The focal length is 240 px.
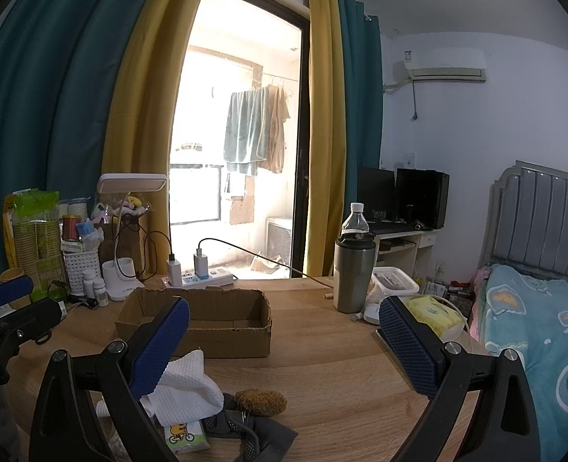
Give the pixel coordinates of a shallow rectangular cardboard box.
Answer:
(211, 324)

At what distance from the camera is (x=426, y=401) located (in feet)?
0.73

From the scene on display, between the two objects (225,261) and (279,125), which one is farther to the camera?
(225,261)

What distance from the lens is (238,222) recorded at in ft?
6.81

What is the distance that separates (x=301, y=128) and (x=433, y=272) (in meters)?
1.68

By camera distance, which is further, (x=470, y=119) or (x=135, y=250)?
(x=470, y=119)

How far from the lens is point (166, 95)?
1.923ft

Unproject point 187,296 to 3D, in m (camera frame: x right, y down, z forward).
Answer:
(-0.187, 0.127, 0.420)

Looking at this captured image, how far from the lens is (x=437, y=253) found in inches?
70.65

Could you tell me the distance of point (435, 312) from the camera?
0.37 meters

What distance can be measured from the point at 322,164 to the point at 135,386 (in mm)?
1118

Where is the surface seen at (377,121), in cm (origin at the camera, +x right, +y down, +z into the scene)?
(69.5, -81.5, 153.5)

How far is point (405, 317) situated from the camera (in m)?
0.08

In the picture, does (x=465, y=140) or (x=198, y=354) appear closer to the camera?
(x=198, y=354)

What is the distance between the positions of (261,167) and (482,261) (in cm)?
203.6

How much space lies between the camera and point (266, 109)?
1684mm

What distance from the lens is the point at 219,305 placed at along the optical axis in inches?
16.88

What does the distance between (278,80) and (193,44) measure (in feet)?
2.59
